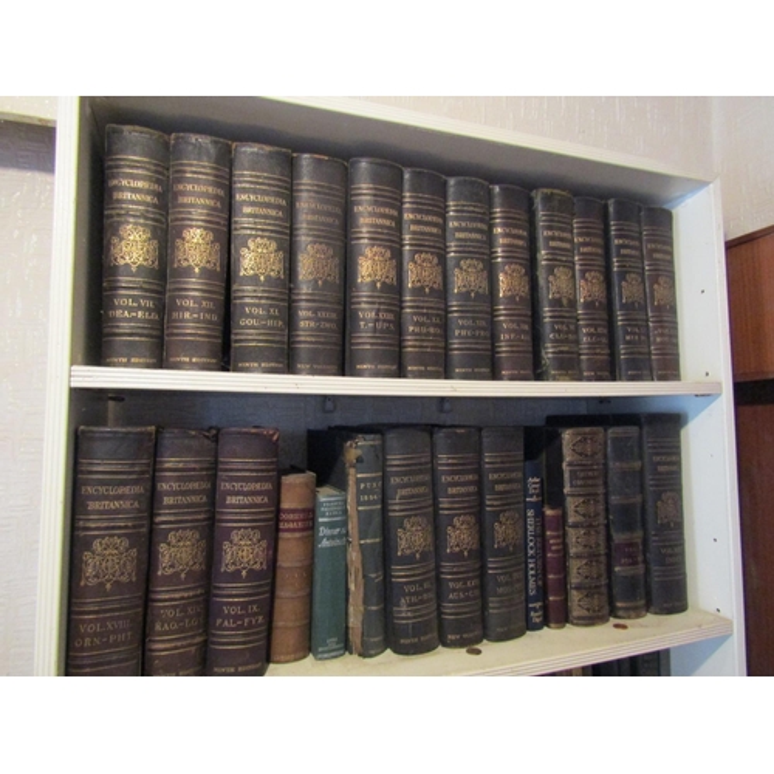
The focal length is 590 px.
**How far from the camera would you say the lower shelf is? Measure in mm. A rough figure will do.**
755

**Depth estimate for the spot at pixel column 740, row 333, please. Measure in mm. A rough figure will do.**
942

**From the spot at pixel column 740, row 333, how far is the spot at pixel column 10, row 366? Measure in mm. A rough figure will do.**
1091

